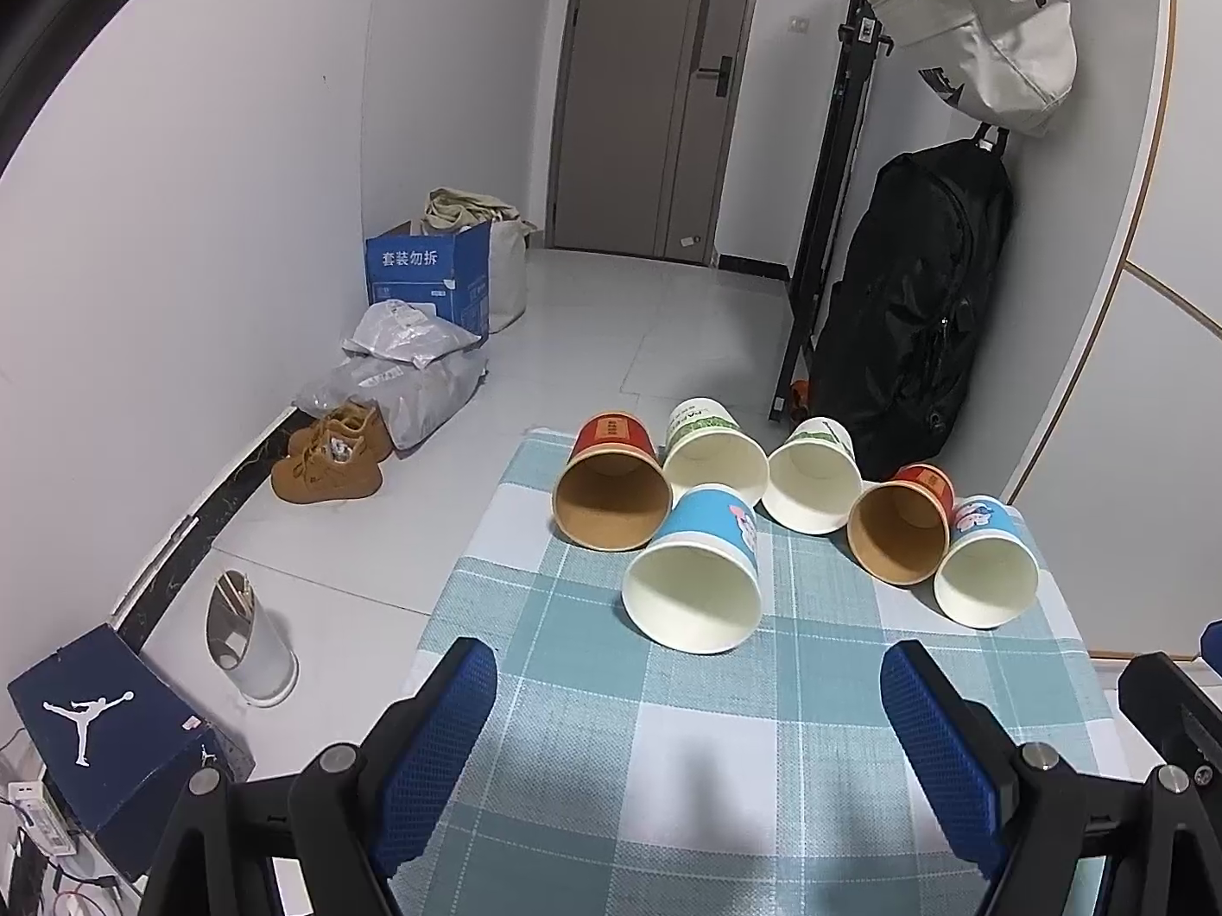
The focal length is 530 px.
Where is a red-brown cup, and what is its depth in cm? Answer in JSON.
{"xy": [612, 495], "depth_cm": 35.8}
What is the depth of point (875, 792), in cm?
22.8
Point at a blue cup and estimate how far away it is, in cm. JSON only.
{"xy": [697, 577], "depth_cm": 27.1}
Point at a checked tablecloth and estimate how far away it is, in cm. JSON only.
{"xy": [731, 767], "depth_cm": 23.4}
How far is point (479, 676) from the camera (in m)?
0.10
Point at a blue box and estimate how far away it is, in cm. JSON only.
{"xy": [429, 274], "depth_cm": 116.7}
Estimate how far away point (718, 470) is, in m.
0.36
